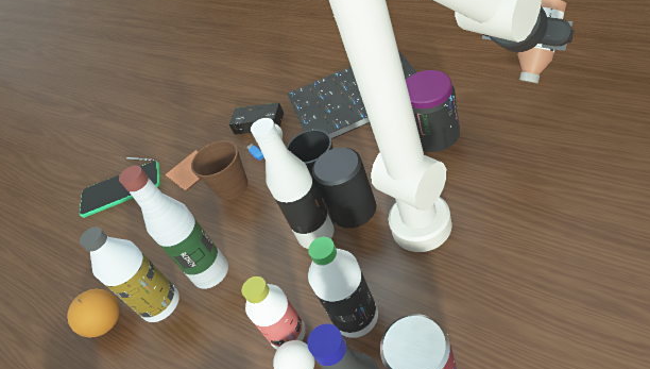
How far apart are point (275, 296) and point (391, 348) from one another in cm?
16.7

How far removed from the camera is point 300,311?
742 millimetres

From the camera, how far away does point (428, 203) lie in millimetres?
679

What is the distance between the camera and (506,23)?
1.852 feet

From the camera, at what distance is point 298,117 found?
3.294 feet

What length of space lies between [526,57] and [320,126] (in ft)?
1.237

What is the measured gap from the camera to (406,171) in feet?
2.116

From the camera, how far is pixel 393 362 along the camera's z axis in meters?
0.541

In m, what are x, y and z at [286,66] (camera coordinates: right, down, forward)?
(-0.085, -0.262, 1.161)

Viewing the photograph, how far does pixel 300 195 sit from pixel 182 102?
57.4 centimetres

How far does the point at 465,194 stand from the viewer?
0.791m

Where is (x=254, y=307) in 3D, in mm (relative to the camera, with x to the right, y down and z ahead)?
(-85, 148, 642)

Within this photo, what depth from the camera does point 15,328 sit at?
87.6cm

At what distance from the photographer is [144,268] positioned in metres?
0.747

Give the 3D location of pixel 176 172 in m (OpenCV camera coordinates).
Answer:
(-0.282, -0.023, 1.018)
